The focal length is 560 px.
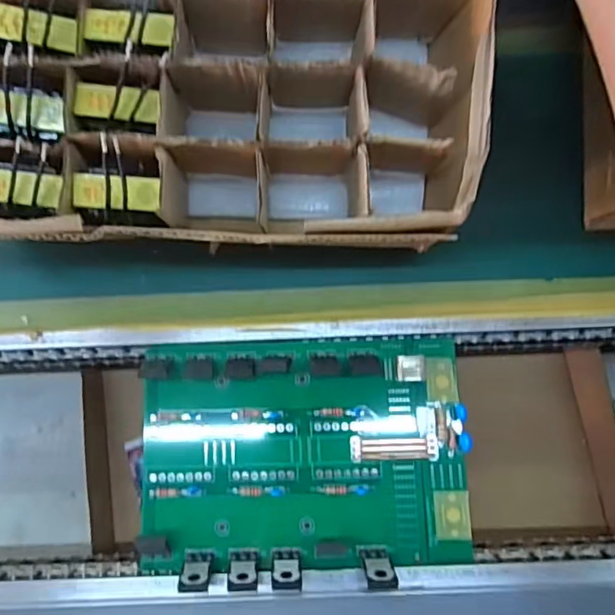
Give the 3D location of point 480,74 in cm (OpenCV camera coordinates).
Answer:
(8.0, -10.8, 26.6)

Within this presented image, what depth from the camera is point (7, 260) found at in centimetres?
31.3

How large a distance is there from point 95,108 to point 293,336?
0.519ft

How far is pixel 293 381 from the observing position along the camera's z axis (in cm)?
32.1

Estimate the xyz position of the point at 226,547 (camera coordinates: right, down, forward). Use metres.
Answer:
(-0.044, 0.131, 0.300)

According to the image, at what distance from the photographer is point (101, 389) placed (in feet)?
1.333

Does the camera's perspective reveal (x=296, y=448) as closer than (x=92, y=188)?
No

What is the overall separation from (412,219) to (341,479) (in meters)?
0.147

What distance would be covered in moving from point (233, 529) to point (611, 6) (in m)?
0.293

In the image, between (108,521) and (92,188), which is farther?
(108,521)

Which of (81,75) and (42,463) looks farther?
(42,463)

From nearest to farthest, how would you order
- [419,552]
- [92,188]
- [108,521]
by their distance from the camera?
[92,188] < [419,552] < [108,521]

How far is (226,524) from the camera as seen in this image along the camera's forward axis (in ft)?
0.990

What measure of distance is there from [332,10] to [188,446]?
242 millimetres

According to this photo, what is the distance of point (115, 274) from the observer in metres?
0.317

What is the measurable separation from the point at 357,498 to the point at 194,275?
0.156m

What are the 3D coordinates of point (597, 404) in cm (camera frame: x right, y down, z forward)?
(20.5, 6.9, 40.9)

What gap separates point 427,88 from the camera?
27.5cm

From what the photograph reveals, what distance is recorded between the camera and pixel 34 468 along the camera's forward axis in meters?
0.402

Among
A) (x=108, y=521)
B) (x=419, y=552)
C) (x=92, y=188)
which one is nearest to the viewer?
(x=92, y=188)

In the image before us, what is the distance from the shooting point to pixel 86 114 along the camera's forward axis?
27.1cm

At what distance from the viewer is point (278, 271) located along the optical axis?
0.327 m

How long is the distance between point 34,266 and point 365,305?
19.2cm
